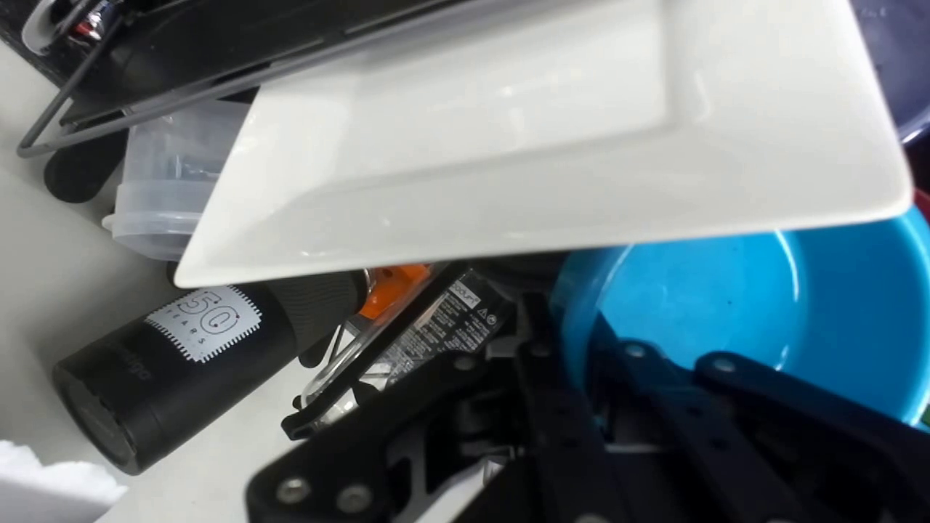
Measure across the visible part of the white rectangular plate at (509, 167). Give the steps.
Real size ≈ 18.4 cm
Edges: (231, 154), (879, 91)
Size in the image = √((879 - 231)² + (154 - 91)²) = 651 px
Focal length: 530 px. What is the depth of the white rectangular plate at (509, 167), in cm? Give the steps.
Distance from the camera = focal length · real size / size in the image = 530 · 18.4 / 651 = 15.0 cm
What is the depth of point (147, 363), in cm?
28.5
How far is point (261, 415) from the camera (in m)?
0.420
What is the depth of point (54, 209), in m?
0.309
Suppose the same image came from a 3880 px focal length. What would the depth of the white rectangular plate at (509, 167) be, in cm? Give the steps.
Distance from the camera = focal length · real size / size in the image = 3880 · 18.4 / 651 = 109.7 cm
